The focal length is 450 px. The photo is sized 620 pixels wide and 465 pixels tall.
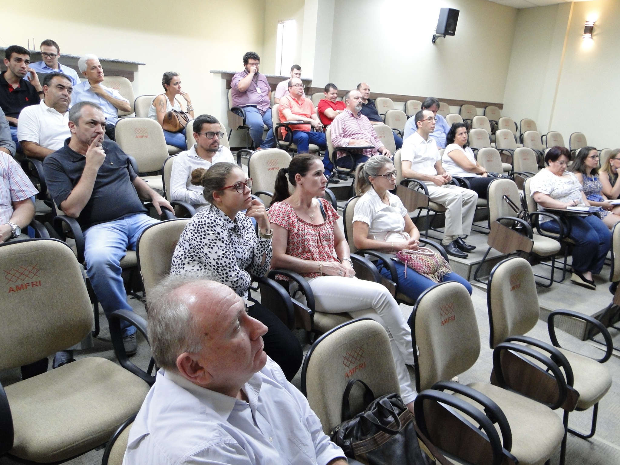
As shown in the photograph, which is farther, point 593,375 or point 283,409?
point 593,375

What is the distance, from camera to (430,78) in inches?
317

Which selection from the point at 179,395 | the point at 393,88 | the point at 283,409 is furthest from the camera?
the point at 393,88

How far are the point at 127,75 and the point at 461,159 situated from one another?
12.2 ft

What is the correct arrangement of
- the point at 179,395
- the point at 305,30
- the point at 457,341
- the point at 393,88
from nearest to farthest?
1. the point at 179,395
2. the point at 457,341
3. the point at 305,30
4. the point at 393,88

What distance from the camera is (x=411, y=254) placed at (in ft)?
8.63

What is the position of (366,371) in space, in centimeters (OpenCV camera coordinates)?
(19, 46, 148)

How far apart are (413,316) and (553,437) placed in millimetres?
642

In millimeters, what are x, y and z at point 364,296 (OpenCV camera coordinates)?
(257, 301, 2115)

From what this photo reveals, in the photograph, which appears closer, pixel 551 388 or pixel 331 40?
pixel 551 388

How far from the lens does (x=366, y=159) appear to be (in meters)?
4.86

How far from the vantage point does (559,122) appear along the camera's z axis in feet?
28.0

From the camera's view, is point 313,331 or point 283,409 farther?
point 313,331

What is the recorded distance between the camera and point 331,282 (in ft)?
7.09

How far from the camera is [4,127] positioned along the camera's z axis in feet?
9.85

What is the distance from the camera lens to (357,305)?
2.13 meters

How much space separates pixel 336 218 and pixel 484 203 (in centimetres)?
240

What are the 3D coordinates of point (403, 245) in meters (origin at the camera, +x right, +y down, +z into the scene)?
(0.56, 0.08, 2.66)

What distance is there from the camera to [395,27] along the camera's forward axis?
7266mm

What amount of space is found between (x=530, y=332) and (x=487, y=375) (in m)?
0.76

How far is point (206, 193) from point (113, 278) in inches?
24.8

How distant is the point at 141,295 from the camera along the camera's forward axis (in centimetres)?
274

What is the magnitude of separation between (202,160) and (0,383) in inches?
79.3
